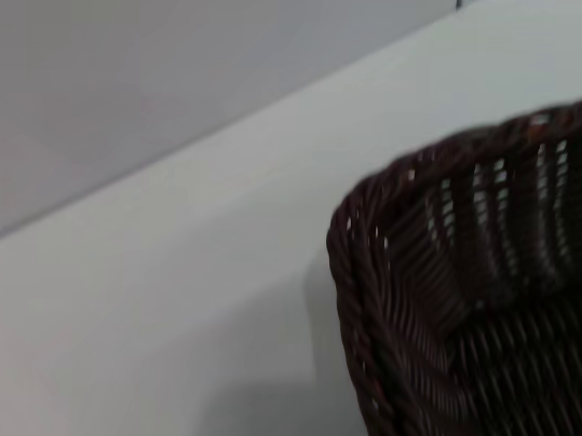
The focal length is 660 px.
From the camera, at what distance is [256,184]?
446 millimetres

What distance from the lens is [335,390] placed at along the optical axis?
0.37m

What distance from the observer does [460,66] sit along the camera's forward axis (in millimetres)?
472

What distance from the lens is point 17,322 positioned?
41.6 centimetres

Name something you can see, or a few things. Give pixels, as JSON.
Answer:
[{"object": "basket", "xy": [451, 311]}]

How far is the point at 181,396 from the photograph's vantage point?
374mm

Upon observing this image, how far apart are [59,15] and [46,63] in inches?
1.21

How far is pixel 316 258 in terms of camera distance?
0.41 m

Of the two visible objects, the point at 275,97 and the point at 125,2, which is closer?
the point at 125,2

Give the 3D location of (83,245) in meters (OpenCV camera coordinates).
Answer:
(-0.140, 0.019, 0.442)

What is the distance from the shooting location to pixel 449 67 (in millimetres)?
473

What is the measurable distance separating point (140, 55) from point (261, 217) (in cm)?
12.8

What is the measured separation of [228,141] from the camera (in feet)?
1.53

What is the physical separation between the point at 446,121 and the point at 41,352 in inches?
11.81

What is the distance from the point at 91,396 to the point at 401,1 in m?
0.32

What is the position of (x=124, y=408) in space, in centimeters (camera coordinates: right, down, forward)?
(-9.5, 10.9, 37.4)
